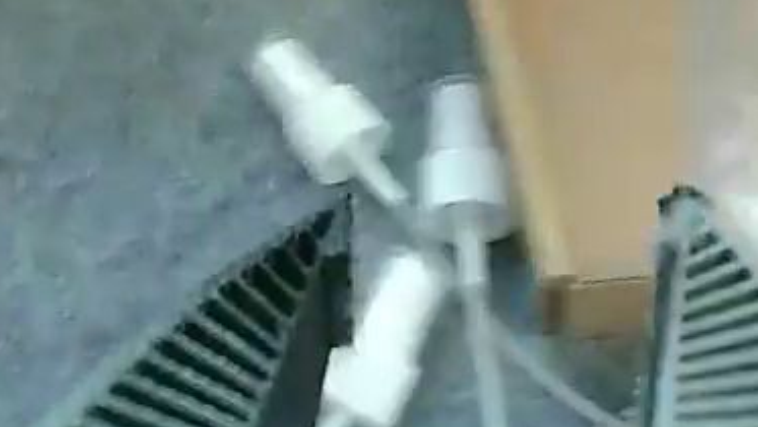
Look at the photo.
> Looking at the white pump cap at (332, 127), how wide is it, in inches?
Approximately 0.8in
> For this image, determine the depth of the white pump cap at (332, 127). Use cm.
Approximately 24.0cm
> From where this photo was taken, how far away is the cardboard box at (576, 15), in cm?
Approximately 26.6cm
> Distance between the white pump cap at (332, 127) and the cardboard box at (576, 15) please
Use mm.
Approximately 81mm
